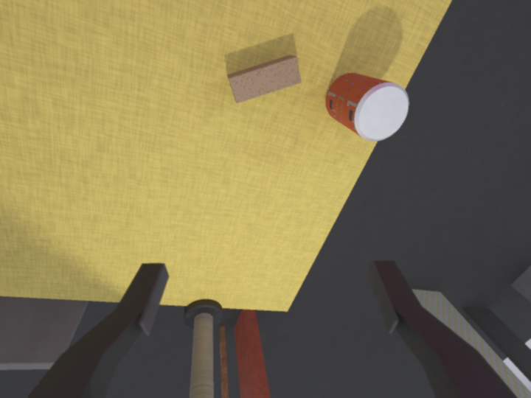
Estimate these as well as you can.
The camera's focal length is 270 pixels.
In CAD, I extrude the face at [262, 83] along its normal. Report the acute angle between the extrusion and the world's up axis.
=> 0°
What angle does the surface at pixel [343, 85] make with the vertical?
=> 0°
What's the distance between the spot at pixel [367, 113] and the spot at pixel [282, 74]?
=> 12.5cm
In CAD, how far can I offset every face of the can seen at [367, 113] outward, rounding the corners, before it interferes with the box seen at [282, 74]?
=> 5.6cm
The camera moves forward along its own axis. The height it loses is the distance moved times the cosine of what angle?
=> 33°
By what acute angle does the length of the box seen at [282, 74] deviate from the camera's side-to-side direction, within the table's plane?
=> 15°
